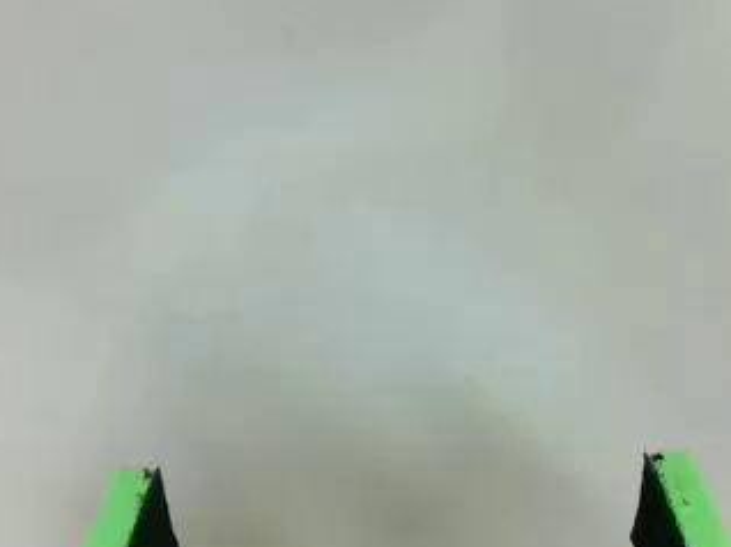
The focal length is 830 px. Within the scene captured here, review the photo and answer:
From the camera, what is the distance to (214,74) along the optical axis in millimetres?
252

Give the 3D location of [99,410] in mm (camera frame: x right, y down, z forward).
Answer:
(-79, 41, 239)

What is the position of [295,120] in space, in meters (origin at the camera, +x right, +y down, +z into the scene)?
(-0.022, -0.047, 0.254)

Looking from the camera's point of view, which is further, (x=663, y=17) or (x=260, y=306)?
(x=663, y=17)

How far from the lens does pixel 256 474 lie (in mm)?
243

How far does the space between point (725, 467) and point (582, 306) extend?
7.8cm

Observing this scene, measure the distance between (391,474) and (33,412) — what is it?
11.0cm

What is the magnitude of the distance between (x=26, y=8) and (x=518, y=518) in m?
0.226

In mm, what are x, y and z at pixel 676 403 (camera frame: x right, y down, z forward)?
(103, 43, 263)

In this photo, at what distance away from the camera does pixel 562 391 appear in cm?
25.8

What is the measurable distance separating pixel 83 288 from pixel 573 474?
0.533 ft

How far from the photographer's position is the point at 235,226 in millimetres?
249

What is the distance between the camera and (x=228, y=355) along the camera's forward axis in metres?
0.245

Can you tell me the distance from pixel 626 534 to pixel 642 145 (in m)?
0.129

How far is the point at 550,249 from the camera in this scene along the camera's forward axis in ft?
0.858

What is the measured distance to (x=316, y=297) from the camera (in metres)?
0.250

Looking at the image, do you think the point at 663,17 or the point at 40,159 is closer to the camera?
the point at 40,159

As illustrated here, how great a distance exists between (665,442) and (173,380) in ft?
0.521

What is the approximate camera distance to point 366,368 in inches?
9.86

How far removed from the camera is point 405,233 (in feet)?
0.839
